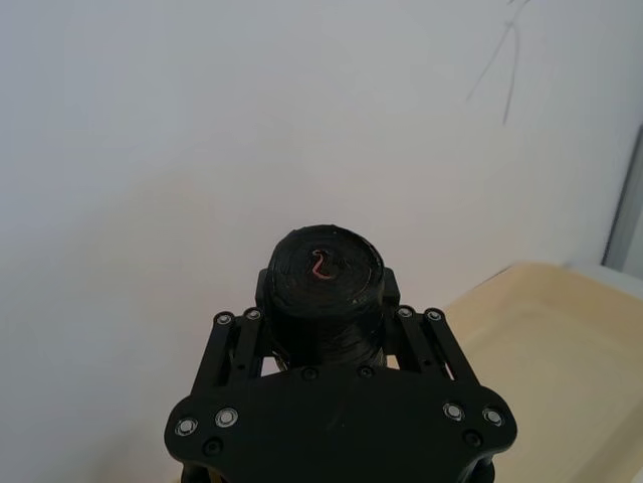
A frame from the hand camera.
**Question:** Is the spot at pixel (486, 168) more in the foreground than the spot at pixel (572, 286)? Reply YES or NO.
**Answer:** YES

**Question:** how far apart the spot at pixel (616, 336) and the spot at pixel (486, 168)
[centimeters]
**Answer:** 31.0 centimeters

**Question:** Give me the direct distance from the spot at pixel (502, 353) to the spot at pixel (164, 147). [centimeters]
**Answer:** 52.4 centimeters

